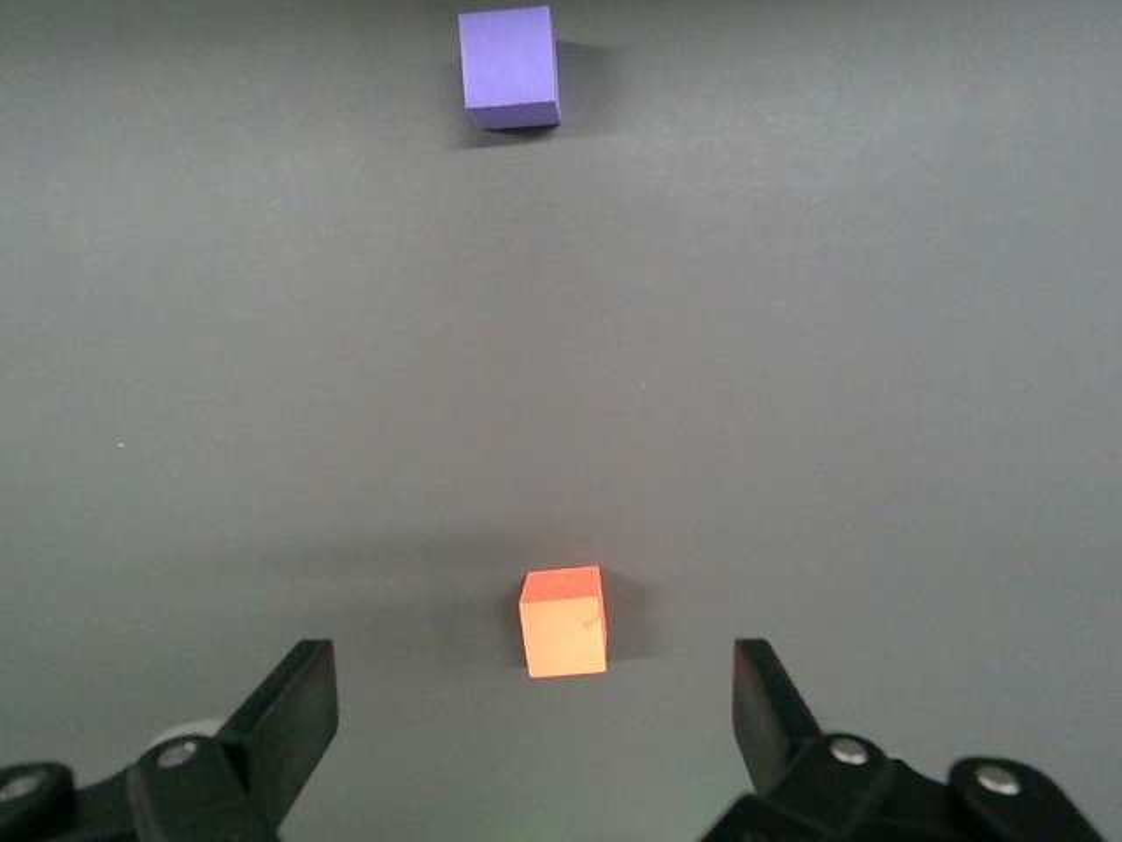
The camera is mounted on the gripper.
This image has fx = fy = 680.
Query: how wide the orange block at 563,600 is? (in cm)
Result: Looks like 6.4 cm.
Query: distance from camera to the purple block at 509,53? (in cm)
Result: It's roughly 44.4 cm from the lens.
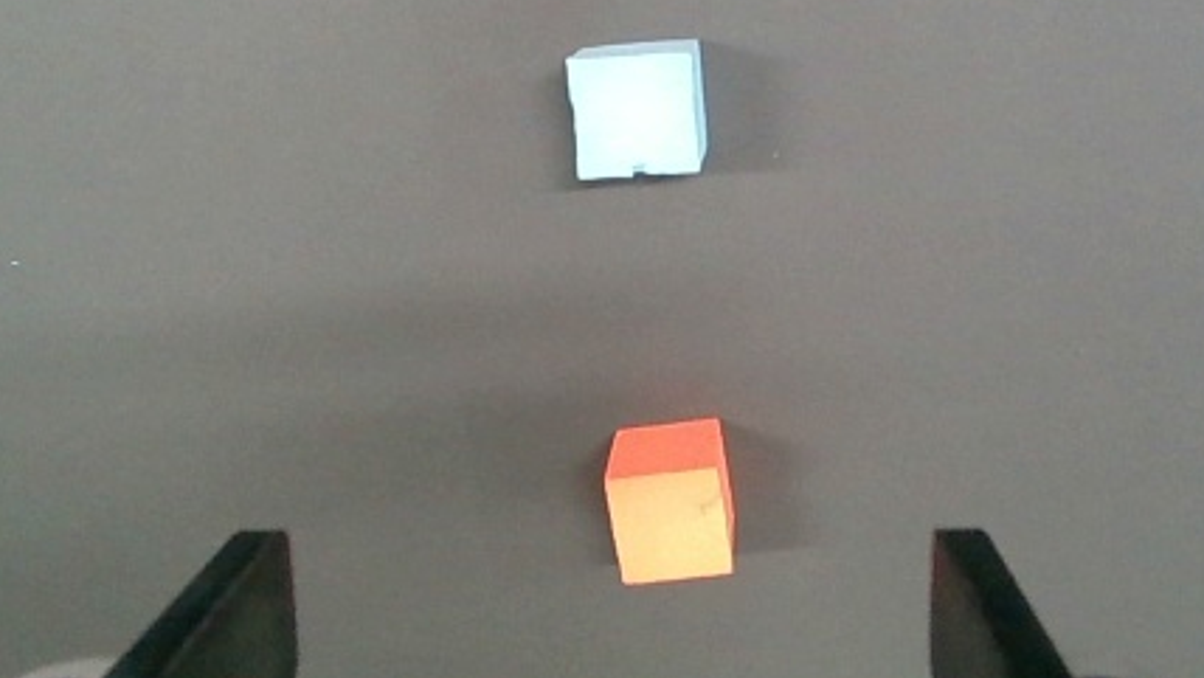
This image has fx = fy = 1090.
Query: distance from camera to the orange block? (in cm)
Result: It's roughly 56.7 cm from the lens.
